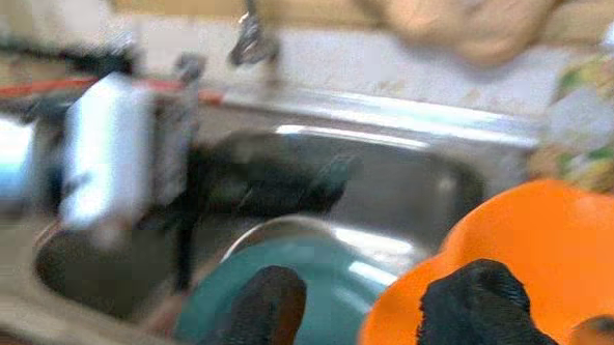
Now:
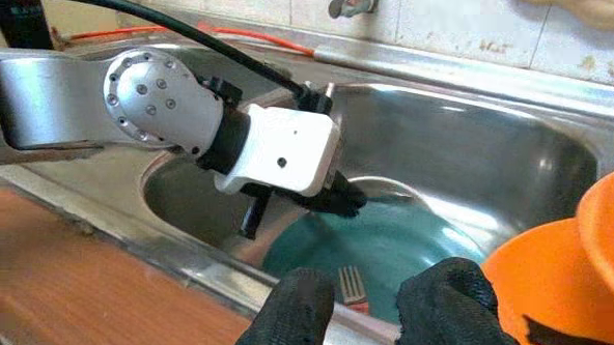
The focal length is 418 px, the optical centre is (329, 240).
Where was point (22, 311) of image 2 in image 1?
out of view
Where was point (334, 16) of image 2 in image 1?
[236, 63]
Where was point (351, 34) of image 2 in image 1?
[257, 79]
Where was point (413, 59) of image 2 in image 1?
[317, 99]
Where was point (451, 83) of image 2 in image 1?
[354, 120]
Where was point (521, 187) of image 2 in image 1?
[427, 212]
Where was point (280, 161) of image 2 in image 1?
moved
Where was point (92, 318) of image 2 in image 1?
out of view
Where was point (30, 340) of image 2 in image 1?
out of view
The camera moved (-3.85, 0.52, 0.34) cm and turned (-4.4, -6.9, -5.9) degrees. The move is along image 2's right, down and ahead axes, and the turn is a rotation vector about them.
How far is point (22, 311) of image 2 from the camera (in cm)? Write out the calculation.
Same point in image 1: out of view, so can't triangulate
Depth by eye ≈ 22.2 cm
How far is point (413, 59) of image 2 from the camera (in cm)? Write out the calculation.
Same point in image 1: (317, 99)
Lens distortion: small
With the camera's turn undone = (317, 99) rotated by (4.4, 6.9, 5.9) degrees = (385, 63)
Parallax in x = 385 - 413 = -28 px
Pixels from centre = 385 - 329 = 56 px
Depth = (focal length · move right - pixels from centre · move ahead) / parallax = (418 · (-3.85) - 56 · 0.34) / (-28) = (-1609.3 - 19.04) / (-28) = -1628.34 / (-28) = 58.2 cm
